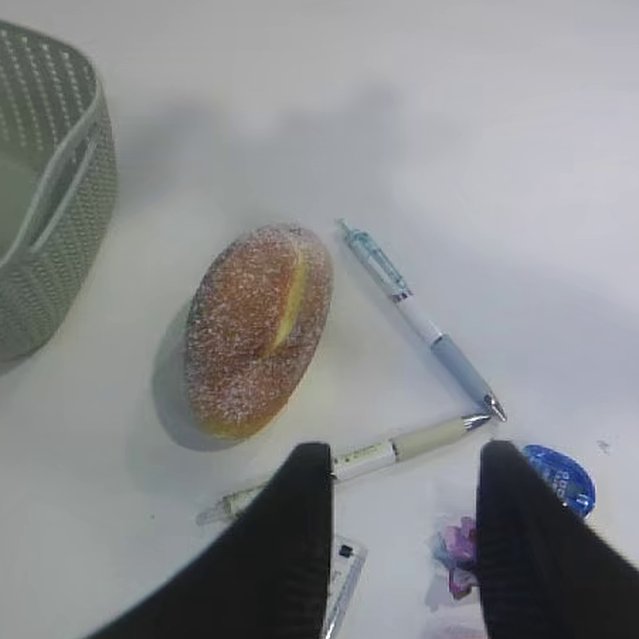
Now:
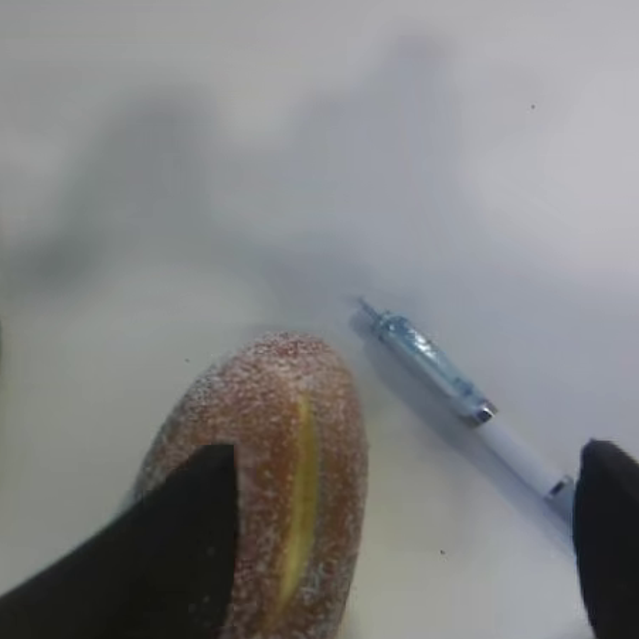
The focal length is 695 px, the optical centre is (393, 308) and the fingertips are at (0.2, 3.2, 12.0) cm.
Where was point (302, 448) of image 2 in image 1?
[297, 272]
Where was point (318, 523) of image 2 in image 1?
[301, 307]
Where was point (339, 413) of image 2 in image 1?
[320, 261]
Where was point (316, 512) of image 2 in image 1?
[300, 302]
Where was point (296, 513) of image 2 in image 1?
[289, 303]
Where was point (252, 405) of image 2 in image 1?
[274, 246]
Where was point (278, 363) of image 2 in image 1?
[289, 234]
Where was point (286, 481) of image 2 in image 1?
[286, 286]
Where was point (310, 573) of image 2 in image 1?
[293, 330]
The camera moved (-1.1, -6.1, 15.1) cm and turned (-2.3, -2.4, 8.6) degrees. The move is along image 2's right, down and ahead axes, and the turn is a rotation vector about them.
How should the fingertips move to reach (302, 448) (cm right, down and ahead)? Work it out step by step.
Same point in image 1: (297, 272)
Lens distortion: small
Corrected for the turn = (297, 272) rotated by (2.3, 2.4, -8.6) degrees = (320, 257)
Disparity in y = 257 - 448 = -191 px
Pixels from centre = 257 - 308 = -51 px
Depth = (focal length * move down - pixels from centre * move ahead) / disparity = (695 * (-6.1) - (-51) * 15.1) / (-191) = (-4239.5 - (-770.1)) / (-191) = -3469.4 / (-191) = 18.2 cm
Right of the camera = (x - centre x) * depth / focal length = (302 - 393) * 18.2 / 695 = -2.4 cm
Down from the camera = (y - centre y) * depth / focal length = (448 - 308) * 18.2 / 695 = 3.7 cm
Offset = (right, down, depth) - fingertips = (-2.4, 3.7, 18.2) - (0.2, 3.2, 12.0) = (-2.6, 0.5, 6.2) cm
Is that point where the fingertips would close? no
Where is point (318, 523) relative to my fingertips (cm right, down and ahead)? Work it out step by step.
Same point in image 1: (301, 307)
Lens distortion: small
Corrected for the turn = (301, 307) rotated by (2.3, 2.4, -8.6) degrees = (329, 291)
Disparity in y = 291 - 523 = -232 px
Pixels from centre = 291 - 308 = -17 px
Depth = (focal length * move down - pixels from centre * move ahead) / disparity = (695 * (-6.1) - (-17) * 15.1) / (-232) = (-4239.5 - (-256.7)) / (-232) = -3982.8 / (-232) = 17.2 cm
Right of the camera = (x - centre x) * depth / focal length = (318 - 393) * 17.2 / 695 = -1.9 cm
Down from the camera = (y - centre y) * depth / focal length = (523 - 308) * 17.2 / 695 = 5.3 cm
Offset = (right, down, depth) - fingertips = (-1.9, 5.3, 17.2) - (0.2, 3.2, 12.0) = (-2.1, 2.1, 5.2) cm
Is that point where the fingertips would close? no
